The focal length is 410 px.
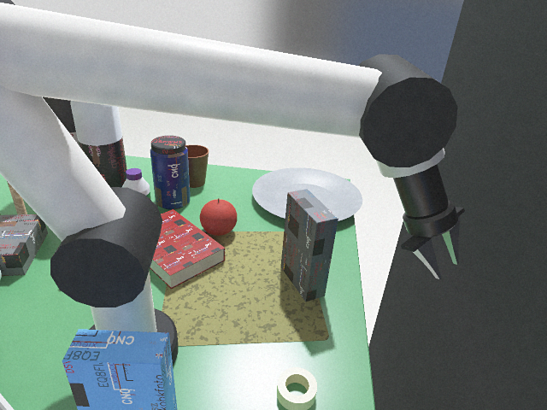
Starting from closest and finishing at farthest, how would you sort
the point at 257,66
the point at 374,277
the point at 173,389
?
1. the point at 257,66
2. the point at 173,389
3. the point at 374,277

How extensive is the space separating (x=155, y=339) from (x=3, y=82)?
10.63 inches

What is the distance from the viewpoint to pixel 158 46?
1.205ft

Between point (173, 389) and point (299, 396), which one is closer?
point (173, 389)

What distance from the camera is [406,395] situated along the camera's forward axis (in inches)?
37.90

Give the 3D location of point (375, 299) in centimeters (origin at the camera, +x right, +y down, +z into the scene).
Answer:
(43.0, 39.7, 170.9)

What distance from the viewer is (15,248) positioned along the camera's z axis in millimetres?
702

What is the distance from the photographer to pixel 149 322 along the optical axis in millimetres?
533

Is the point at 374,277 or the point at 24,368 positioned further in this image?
the point at 374,277

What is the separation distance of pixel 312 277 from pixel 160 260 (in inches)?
10.67

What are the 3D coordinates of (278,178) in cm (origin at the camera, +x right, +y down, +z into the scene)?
(1.2, -7.0, 105.6)

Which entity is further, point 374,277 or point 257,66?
point 374,277

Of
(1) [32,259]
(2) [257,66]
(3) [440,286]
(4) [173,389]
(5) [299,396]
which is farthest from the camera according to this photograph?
(3) [440,286]

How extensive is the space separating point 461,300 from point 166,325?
503 mm

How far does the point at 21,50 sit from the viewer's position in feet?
1.12

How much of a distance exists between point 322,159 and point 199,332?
92.47 inches

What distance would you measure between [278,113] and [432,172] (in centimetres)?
19.7

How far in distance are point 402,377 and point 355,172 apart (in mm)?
1853

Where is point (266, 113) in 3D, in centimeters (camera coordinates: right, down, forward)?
(-0.7, -9.2, 40.6)

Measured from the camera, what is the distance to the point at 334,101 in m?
0.41

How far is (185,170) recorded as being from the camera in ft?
2.92

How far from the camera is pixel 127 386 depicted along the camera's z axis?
0.39 meters

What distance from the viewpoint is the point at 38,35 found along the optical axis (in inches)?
13.47
